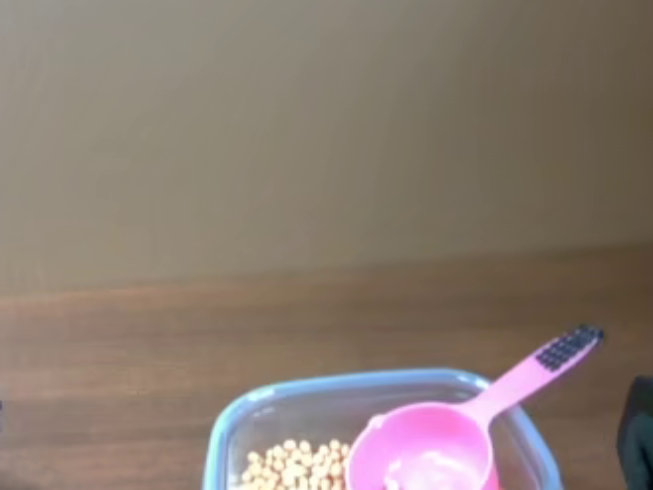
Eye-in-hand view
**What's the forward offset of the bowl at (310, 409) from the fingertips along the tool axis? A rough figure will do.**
Roughly 19cm.

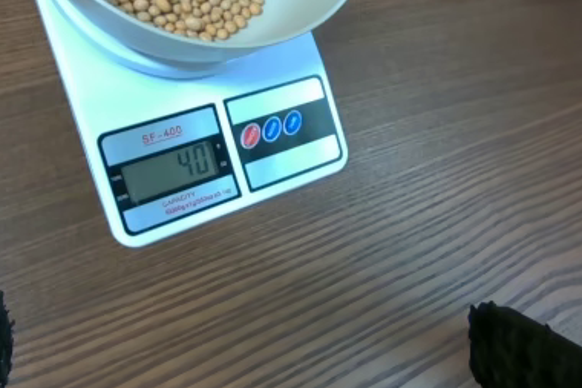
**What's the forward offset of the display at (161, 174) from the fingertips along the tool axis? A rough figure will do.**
Roughly 17cm.

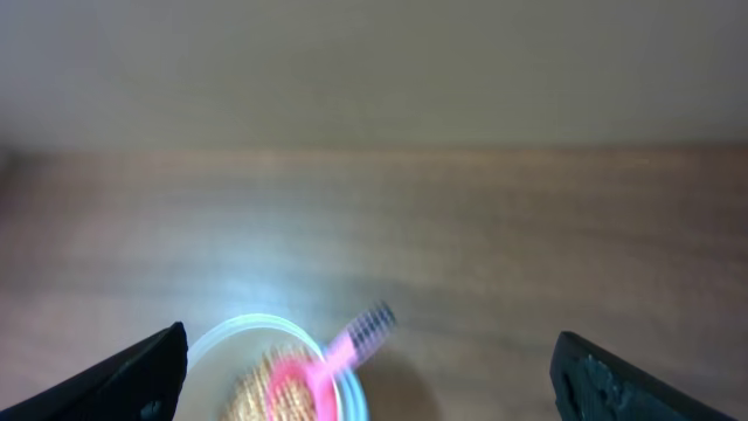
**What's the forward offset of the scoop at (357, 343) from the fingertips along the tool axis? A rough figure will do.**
Roughly 14cm.

